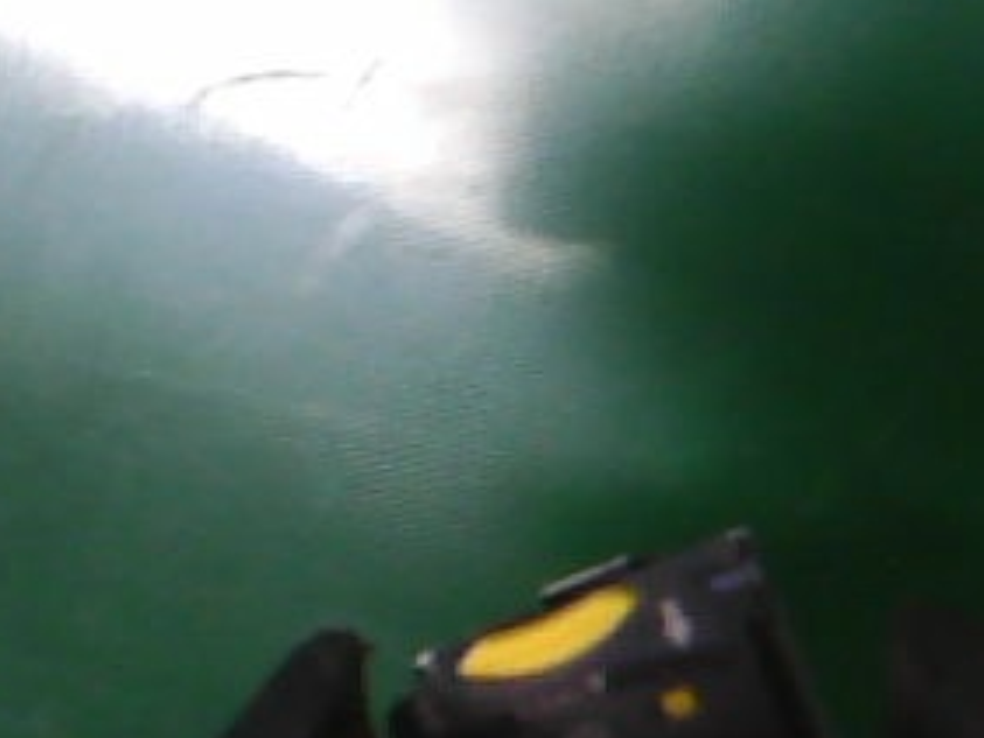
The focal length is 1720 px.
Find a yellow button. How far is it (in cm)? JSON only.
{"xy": [562, 634], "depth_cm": 10.7}
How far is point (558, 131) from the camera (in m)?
0.188
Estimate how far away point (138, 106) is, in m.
0.189
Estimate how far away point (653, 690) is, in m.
0.105
